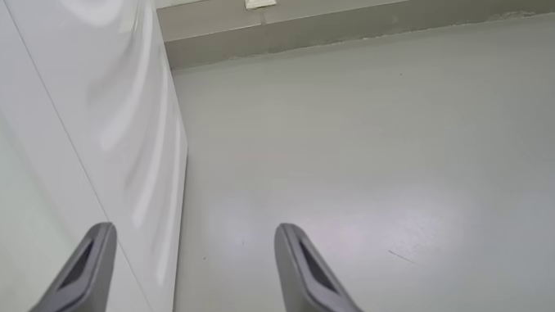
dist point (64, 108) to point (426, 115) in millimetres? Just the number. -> 697
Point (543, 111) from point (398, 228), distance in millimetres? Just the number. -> 380
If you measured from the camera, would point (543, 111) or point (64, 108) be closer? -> point (64, 108)
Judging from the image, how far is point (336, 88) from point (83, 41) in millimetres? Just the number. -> 676
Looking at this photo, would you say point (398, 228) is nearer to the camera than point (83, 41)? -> No
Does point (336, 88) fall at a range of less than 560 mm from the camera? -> No
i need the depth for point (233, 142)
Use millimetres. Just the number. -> 799
